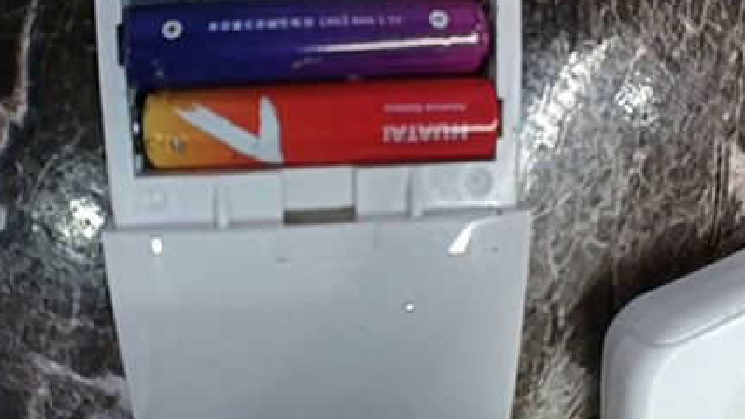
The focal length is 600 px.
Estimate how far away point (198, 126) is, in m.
0.069
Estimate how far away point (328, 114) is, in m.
0.070
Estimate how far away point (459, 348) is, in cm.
7.5
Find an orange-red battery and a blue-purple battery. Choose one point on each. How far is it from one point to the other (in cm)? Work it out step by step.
Orange-red battery: pixel (356, 123), depth ≈ 7.1 cm
Blue-purple battery: pixel (274, 39), depth ≈ 6.8 cm
Gap in the image plane ≈ 1.3 cm
Depth gap = 7.1 − 6.8 = 0.3 cm
Distance = √(gap in the image plane² + depth gap²) = √(1.3² + 0.3²) = 1.3 cm
